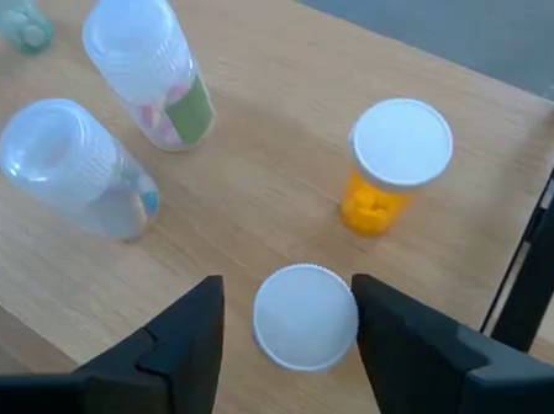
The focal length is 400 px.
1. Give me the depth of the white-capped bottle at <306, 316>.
0.09 meters.
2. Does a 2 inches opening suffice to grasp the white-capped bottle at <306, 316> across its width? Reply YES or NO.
YES.
